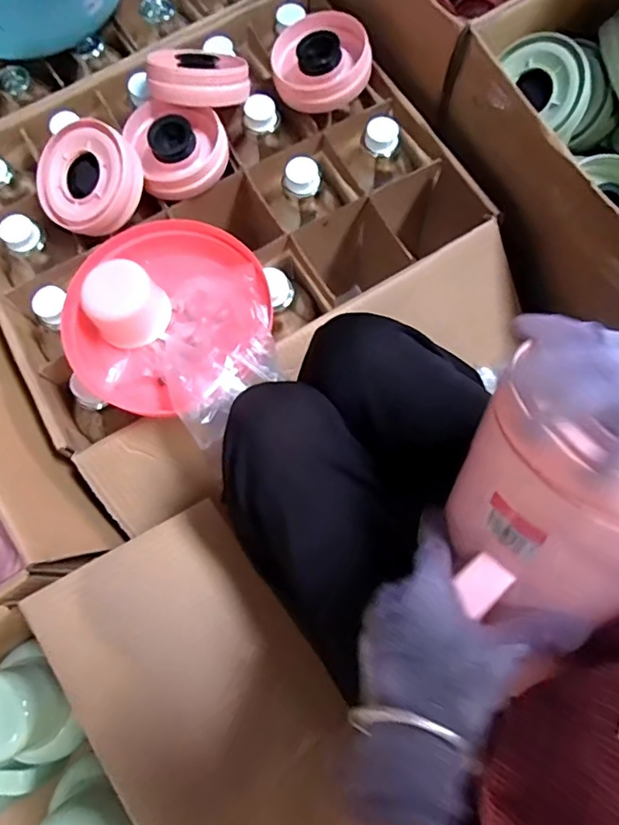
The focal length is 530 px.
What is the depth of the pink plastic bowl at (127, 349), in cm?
59.5
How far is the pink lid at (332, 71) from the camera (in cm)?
72.5
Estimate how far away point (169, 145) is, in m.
0.68
